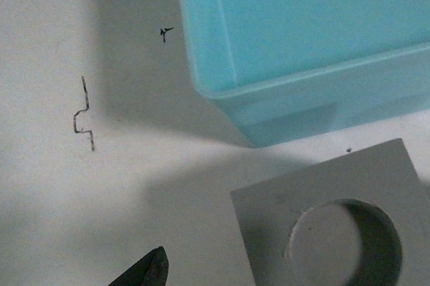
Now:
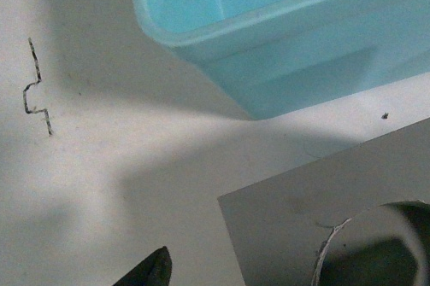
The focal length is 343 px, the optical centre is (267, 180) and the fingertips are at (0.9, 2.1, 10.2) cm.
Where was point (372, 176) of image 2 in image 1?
[326, 182]
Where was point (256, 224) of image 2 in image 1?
[253, 208]
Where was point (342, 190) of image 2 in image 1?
[308, 190]
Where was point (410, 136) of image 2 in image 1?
[350, 160]
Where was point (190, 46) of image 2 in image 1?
[222, 99]
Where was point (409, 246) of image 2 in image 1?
[349, 229]
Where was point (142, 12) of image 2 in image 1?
[195, 77]
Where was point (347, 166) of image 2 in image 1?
[312, 176]
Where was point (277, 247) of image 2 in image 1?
[265, 222]
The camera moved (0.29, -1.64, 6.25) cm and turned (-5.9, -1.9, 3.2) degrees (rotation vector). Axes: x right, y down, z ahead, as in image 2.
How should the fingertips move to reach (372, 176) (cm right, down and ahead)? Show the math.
Match in image 1: (326, 182)
Lens distortion: small
Corrected for the turn = (326, 182) rotated by (5.9, 1.9, -3.2) degrees = (337, 143)
Disparity in x = 337 - 372 = -35 px
Pixels from centre = 337 - 267 = 70 px
Depth = (focal length * move right - pixels from centre * move ahead) / disparity = (343 * 0.29 - 70 * 6.25) / (-35) = (99.47 - 437.5) / (-35) = -338.03 / (-35) = 9.7 cm
Right of the camera = (x - centre x) * depth / focal length = (372 - 267) * 9.7 / 343 = 3.0 cm
Down from the camera = (y - centre y) * depth / focal length = (176 - 180) * 9.7 / 343 = -0.1 cm
From the fingertips = (right, down, depth) - fingertips = (3.0, -0.1, 9.7) - (0.9, 2.1, 10.2) = (2.1, -2.2, -0.5) cm
Is that point where the fingertips would close? no
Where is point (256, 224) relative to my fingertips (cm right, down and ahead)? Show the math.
Match in image 1: (253, 208)
Lens distortion: small
Corrected for the turn = (253, 208) rotated by (5.9, 1.9, -3.2) degrees = (265, 173)
Disparity in y = 173 - 224 = -51 px
Pixels from centre = 173 - 180 = -7 px
Depth = (focal length * move down - pixels from centre * move ahead) / disparity = (343 * (-1.64) - (-7) * 6.25) / (-51) = (-562.52 - (-43.75)) / (-51) = -518.77 / (-51) = 10.2 cm
Right of the camera = (x - centre x) * depth / focal length = (256 - 267) * 10.2 / 343 = -0.3 cm
Down from the camera = (y - centre y) * depth / focal length = (224 - 180) * 10.2 / 343 = 1.3 cm
From the fingertips = (right, down, depth) - fingertips = (-0.3, 1.3, 10.2) - (0.9, 2.1, 10.2) = (-1.2, -0.8, 0.0) cm
Is that point where the fingertips would close? yes
